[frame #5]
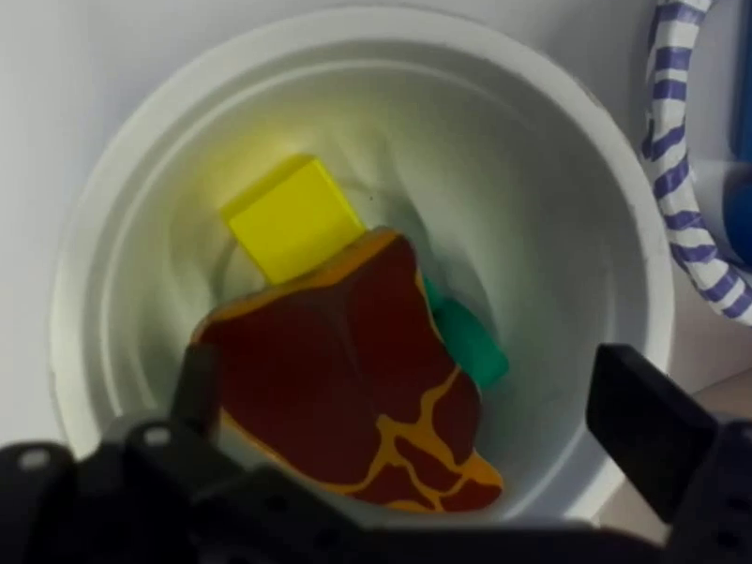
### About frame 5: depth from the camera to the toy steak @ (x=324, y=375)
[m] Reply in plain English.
0.179 m, roughly.

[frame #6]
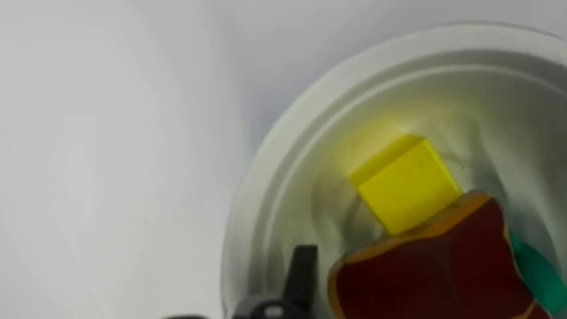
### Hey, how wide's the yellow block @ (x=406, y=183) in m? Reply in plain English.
It measures about 0.032 m.

